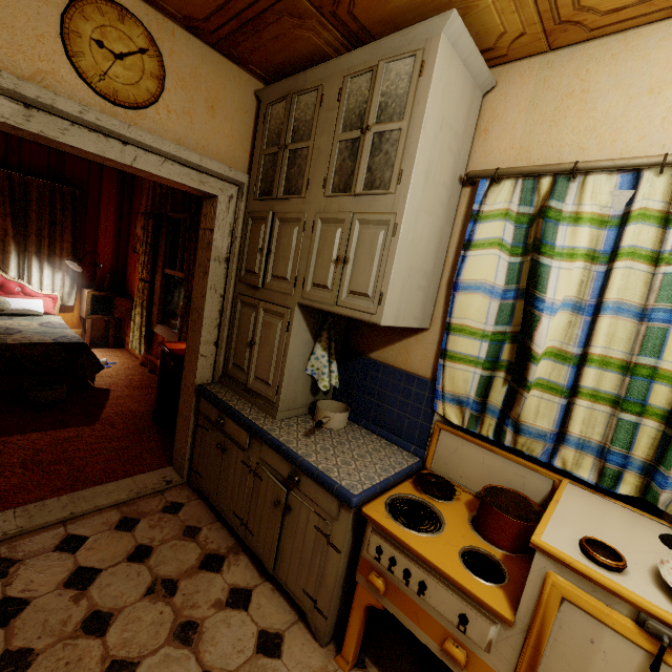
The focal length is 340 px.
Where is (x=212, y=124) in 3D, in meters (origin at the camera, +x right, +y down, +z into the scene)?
(-0.77, -1.33, 2.11)

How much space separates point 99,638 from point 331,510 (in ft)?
3.74

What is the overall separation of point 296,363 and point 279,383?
6.3 inches

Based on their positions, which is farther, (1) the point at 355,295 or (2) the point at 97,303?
(2) the point at 97,303

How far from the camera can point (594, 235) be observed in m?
1.40

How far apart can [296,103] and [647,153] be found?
1737 mm

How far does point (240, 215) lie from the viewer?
2340 mm

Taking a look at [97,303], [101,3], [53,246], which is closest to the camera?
[101,3]

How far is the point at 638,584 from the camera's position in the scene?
3.02 feet

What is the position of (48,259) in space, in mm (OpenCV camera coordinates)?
(-4130, -1095, 4832)

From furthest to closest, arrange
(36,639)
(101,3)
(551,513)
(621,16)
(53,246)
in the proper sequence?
(53,246) > (101,3) > (36,639) > (621,16) > (551,513)

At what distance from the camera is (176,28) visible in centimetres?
185

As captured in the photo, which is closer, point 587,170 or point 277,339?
point 587,170

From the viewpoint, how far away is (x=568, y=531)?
1098 mm

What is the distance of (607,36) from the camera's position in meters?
1.42

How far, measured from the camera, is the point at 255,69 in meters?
2.14

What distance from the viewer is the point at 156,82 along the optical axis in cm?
184

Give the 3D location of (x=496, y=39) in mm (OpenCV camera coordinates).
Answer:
(739, -1368, 1550)

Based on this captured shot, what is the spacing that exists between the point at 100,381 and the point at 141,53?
3.63 meters

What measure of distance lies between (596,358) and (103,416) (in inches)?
155

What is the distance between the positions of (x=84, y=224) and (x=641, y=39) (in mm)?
6321

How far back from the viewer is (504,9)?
4.57 feet

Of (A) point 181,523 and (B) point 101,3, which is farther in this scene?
(A) point 181,523
